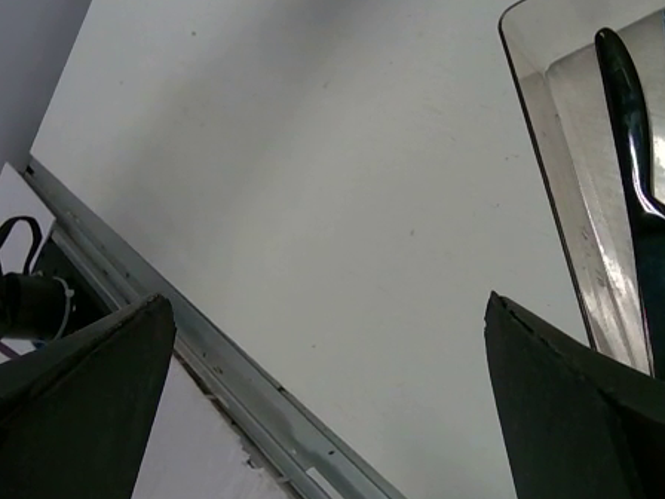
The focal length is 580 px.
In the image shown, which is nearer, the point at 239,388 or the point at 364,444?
the point at 364,444

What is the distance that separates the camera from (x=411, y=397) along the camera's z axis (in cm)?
33.8

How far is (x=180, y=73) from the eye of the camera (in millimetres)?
561

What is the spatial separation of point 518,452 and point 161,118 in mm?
520

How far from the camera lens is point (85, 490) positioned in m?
0.103

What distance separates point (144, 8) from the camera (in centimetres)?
63.2

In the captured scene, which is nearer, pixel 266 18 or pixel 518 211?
pixel 518 211

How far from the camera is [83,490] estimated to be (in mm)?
102

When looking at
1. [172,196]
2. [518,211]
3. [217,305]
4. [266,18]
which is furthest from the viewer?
[172,196]

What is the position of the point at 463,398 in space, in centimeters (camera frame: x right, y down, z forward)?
(7.2, 8.2, 31.7)

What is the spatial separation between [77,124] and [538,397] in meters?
0.683

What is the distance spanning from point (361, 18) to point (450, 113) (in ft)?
0.388

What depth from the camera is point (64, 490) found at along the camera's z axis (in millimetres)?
95

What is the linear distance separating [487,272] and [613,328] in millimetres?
73

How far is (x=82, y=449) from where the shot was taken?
0.101m

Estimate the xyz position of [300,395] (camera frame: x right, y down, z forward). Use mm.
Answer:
(-21, 97, 391)

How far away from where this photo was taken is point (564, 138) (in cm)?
30.7

